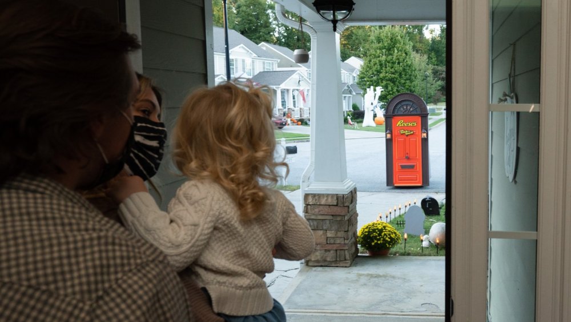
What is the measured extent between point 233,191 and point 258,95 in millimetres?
247

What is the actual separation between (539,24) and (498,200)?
51 cm

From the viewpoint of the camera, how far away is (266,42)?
2902 centimetres

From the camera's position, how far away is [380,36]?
2088 centimetres

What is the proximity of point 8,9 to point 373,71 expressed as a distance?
21791 millimetres

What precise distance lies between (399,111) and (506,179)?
9907 mm

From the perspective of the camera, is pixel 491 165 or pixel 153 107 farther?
pixel 491 165

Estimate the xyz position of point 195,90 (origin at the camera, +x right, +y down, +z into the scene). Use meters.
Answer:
(-0.22, -0.17, 1.38)

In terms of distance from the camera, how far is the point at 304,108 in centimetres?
3070

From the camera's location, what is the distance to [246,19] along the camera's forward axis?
26.4 meters

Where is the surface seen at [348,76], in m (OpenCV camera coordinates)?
(3.12, -4.22, 28.48)

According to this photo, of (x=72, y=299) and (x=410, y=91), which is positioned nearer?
(x=72, y=299)

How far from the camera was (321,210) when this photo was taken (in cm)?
632

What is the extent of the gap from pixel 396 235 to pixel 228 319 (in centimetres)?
606

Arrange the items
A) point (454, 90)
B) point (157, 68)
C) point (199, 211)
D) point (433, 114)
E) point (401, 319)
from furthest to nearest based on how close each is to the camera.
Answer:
point (433, 114) → point (401, 319) → point (157, 68) → point (454, 90) → point (199, 211)

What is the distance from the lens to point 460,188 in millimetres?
1603

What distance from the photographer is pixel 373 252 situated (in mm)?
7125

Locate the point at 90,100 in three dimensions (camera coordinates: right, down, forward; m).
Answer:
(-0.24, -0.07, 0.71)

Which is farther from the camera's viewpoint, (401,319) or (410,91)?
(410,91)

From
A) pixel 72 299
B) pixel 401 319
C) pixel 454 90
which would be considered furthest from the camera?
pixel 401 319

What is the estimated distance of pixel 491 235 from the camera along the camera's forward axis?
5.35 feet

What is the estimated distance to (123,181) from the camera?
3.76 feet

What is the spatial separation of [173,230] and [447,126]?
86 cm
